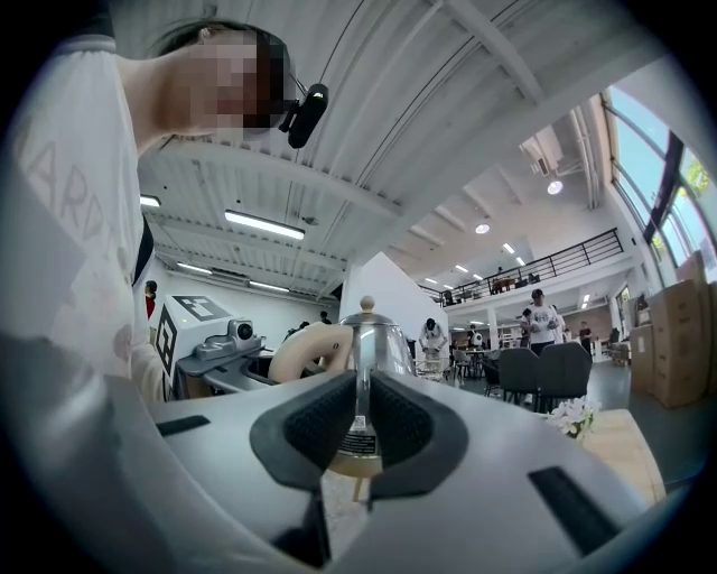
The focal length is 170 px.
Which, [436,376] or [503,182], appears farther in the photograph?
[503,182]

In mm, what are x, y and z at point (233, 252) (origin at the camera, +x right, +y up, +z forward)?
(-3291, 888, 3734)

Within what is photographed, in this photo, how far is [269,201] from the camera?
7.234 feet

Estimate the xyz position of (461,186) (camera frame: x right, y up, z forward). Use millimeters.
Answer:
(1039, 1044, 1456)

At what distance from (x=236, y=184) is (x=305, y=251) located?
6.073 ft

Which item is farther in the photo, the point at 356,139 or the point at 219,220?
the point at 219,220

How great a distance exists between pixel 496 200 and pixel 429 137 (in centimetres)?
564.3

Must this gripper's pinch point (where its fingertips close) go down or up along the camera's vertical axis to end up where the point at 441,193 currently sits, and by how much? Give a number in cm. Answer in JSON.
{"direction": "up", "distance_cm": 107.2}

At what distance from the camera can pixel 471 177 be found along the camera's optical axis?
1.328 m

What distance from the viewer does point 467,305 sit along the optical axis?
6325 millimetres

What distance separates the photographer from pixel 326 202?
87.42 inches

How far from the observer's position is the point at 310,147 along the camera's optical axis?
4.794 feet

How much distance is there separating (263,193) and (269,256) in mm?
2057

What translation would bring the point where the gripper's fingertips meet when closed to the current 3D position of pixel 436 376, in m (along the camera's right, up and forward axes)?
(0.961, -1.073, 1.787)

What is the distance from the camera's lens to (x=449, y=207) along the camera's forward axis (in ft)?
17.803

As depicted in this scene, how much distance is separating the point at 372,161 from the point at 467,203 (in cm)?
534.5

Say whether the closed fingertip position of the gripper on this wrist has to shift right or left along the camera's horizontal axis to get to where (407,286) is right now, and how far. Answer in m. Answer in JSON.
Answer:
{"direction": "right", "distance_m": 1.385}

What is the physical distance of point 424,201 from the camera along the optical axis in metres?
1.777

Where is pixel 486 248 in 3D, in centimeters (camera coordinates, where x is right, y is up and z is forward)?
(520.8, 160.6, 597.3)

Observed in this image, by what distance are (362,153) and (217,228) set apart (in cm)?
326.3

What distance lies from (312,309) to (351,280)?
9.576ft

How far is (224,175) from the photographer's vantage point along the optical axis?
168.6 cm

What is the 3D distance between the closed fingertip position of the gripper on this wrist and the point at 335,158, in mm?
2111

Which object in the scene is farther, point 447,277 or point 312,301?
point 447,277

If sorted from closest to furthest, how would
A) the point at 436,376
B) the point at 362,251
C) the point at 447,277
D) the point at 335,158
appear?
the point at 335,158, the point at 436,376, the point at 362,251, the point at 447,277

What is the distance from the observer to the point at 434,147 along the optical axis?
1.345 metres

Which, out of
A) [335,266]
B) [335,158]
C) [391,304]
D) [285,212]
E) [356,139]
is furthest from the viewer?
[391,304]
